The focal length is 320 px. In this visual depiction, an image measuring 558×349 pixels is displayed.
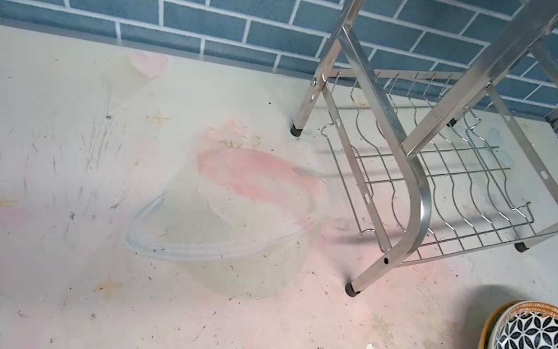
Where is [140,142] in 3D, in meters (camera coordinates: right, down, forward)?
(-0.170, -0.034, 0.391)

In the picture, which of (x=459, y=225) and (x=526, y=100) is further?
(x=526, y=100)

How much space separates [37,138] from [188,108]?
0.589ft

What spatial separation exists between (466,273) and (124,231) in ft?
1.447

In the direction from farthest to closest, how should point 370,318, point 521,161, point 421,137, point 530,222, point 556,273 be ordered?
point 521,161 > point 530,222 > point 556,273 > point 370,318 > point 421,137

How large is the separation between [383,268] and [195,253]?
0.639 feet

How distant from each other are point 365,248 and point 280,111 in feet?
0.727

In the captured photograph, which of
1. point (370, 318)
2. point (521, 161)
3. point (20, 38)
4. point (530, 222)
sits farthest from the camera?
point (521, 161)

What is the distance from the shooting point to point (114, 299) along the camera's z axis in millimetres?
284

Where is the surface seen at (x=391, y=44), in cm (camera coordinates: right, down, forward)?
(17.7, -18.7, 58.0)

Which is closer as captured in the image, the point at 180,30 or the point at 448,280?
the point at 448,280

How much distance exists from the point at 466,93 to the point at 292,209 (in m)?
0.215

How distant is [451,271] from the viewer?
43.9cm

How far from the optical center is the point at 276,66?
1.874 feet

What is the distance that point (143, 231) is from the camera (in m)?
0.330

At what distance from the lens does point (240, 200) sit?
0.390 metres

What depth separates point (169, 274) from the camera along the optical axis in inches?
12.35

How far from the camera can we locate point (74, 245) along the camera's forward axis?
0.300 m

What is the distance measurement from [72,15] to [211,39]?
0.187m

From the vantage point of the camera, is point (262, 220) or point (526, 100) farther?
point (526, 100)

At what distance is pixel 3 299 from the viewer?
25.4 cm

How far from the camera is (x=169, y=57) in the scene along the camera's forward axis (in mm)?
483

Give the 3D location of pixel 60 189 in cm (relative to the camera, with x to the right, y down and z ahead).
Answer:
(-23.2, 1.6, 32.6)
